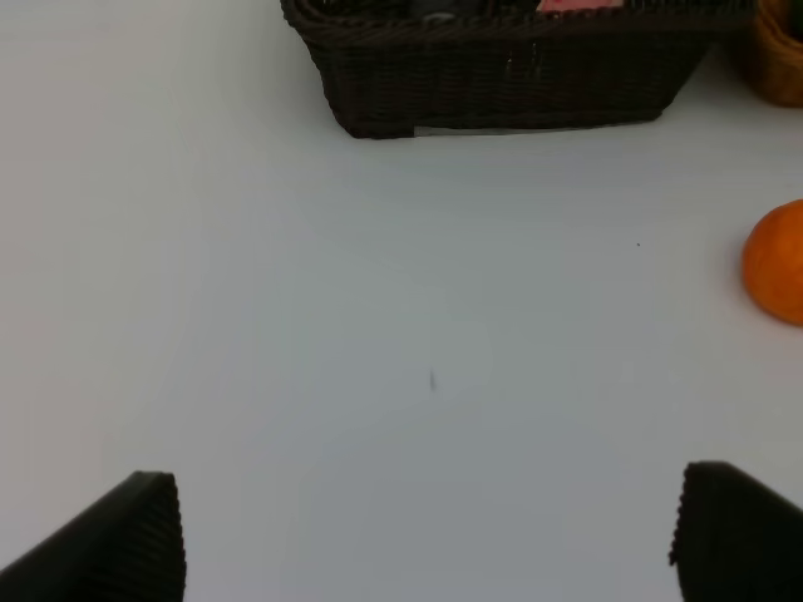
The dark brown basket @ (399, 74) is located 40.5 cm from the end effector's fingertips.
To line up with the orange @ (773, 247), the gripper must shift right.
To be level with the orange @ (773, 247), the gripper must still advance 32.1 cm.
